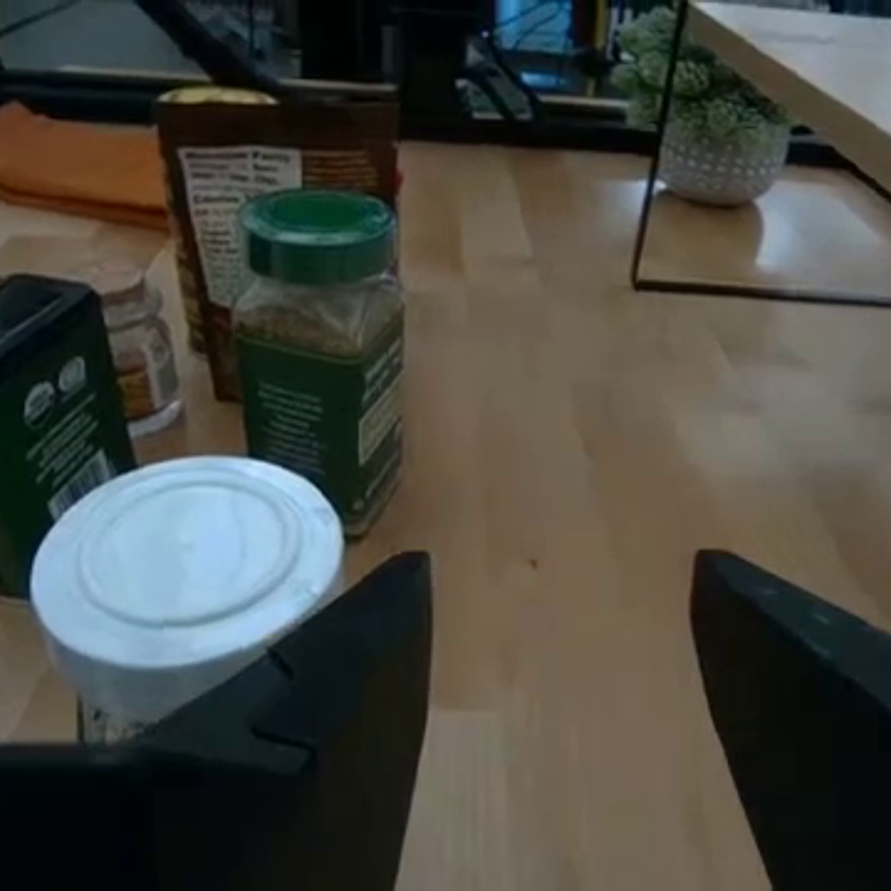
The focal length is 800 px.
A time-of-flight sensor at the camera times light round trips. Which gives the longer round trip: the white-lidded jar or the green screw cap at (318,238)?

The green screw cap.

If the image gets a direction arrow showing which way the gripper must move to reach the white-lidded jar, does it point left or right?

Left.

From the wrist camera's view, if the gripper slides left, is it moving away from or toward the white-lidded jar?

Toward.

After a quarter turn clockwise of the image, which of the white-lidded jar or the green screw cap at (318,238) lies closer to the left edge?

The white-lidded jar.

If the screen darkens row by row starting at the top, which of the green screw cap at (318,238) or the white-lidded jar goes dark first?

The green screw cap.

